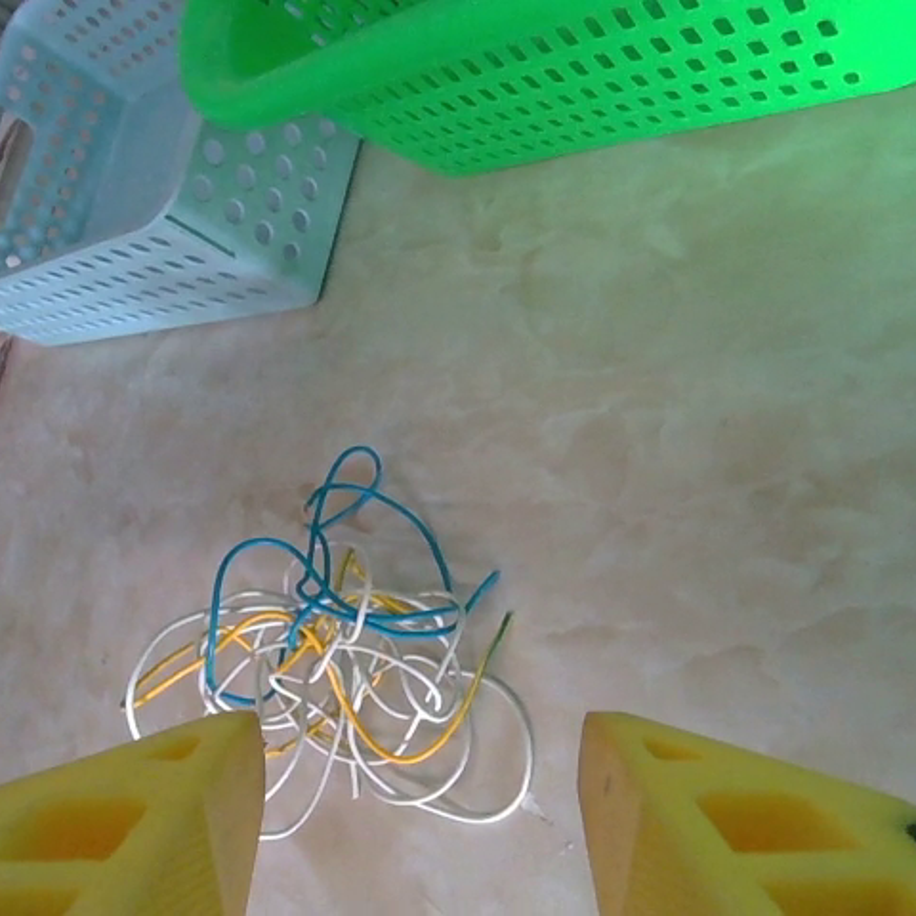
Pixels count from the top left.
Input: Suppose the picture is shown in a mirror. Does the light blue basket @ (x=147, y=218) then appear on the left?
Output: no
Input: Which direction, left or right, would you tug the light blue basket @ (x=147, y=218) to get it farther from the middle of the image?
Output: left
